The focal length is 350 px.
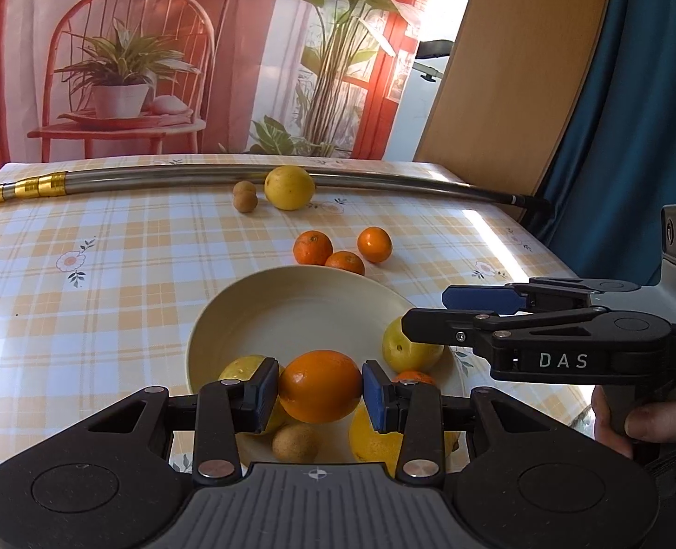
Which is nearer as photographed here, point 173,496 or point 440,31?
point 173,496

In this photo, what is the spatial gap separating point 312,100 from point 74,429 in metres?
0.88

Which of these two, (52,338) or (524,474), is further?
(52,338)

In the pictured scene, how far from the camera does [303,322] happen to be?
0.914ft

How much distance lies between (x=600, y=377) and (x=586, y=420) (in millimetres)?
255

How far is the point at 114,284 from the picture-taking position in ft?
0.84

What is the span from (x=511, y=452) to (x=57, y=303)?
0.31m

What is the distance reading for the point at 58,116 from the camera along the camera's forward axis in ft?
1.82

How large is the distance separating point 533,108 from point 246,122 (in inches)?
27.14

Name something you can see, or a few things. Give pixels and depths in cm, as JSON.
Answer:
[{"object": "big lemon", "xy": [288, 187], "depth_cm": 38.8}, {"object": "checked bench", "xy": [92, 295], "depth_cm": 23.9}, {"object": "metal pole", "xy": [162, 184], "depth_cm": 38.8}, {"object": "small brown fruit", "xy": [294, 443], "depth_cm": 17.5}, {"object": "cream plate", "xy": [297, 305], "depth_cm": 28.8}]

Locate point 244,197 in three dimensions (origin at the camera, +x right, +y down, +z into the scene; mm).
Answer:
(-106, -89, 382)

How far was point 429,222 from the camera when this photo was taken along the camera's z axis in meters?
0.50

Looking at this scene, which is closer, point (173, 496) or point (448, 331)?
point (173, 496)

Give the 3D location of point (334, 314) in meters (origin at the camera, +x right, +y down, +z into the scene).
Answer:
(-0.003, 0.034, 0.294)

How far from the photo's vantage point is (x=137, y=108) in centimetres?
64.3

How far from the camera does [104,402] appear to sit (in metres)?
0.18

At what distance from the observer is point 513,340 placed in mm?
126

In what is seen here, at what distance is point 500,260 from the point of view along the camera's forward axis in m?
0.47
